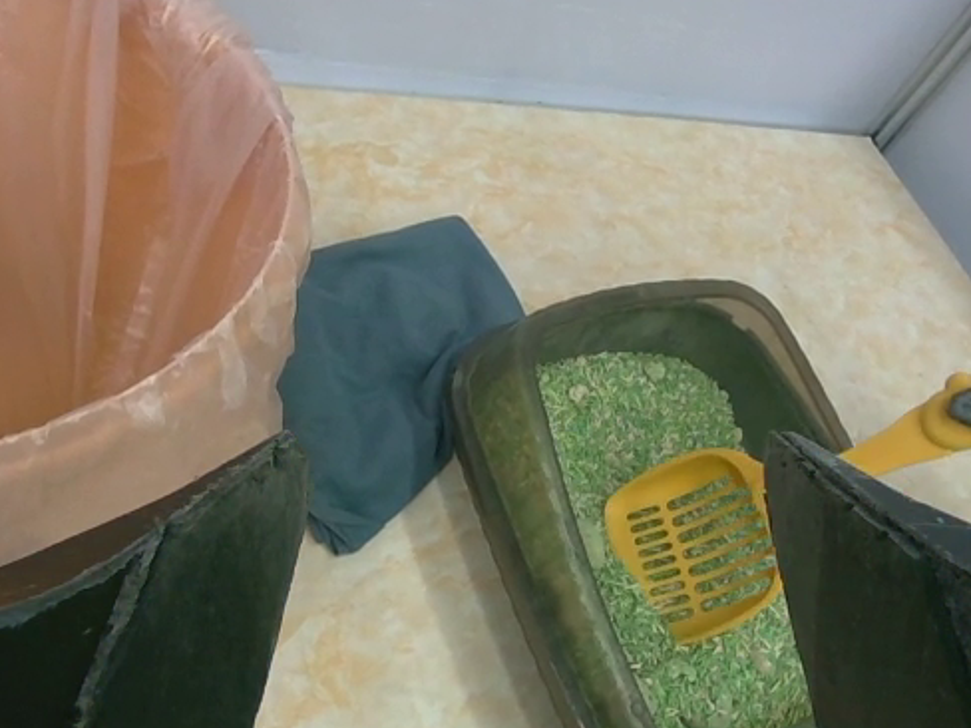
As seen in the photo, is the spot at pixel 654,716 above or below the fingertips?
Below

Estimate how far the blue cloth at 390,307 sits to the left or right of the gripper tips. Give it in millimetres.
97 millimetres left

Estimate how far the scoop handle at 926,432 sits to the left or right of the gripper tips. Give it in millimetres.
193 millimetres right

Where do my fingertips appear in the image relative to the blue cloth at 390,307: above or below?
Below

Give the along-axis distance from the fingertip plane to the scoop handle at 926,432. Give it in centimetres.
Around 13.6 centimetres

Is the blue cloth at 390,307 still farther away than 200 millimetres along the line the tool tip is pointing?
Yes

